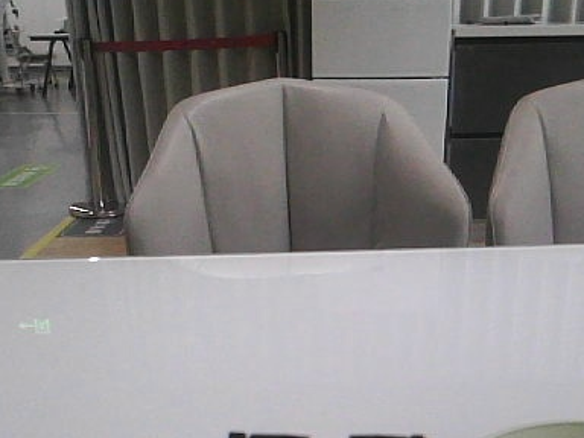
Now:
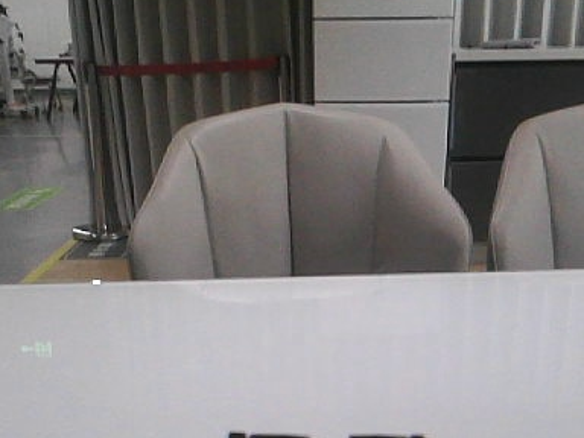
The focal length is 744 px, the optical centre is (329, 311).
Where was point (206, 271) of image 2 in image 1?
[203, 247]
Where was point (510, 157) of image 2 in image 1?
[509, 133]
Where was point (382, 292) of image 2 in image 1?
[381, 267]
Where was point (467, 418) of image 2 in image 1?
[466, 392]
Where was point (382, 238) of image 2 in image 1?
[381, 213]
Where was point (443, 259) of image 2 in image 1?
[442, 234]
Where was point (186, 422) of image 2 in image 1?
[185, 395]
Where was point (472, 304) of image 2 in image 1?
[471, 279]
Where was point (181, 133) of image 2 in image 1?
[178, 107]
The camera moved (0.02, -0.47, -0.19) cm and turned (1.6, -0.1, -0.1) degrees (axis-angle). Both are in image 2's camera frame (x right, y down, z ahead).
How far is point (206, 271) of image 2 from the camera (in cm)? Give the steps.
In image 1: (203, 247)
Lens distortion: small
Corrected for the turn = (203, 247) rotated by (-1.6, 0.1, 0.1) degrees = (205, 268)
Parallax in y = 268 - 271 = -3 px, too small to triangulate
Depth ≈ 107.6 cm
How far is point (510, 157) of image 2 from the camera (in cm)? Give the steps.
In image 1: (509, 133)
Lens distortion: small
Corrected for the turn = (509, 133) rotated by (-1.6, 0.1, 0.1) degrees = (510, 155)
Parallax in y = 155 - 157 = -2 px, too small to triangulate
Depth ≈ 114.2 cm
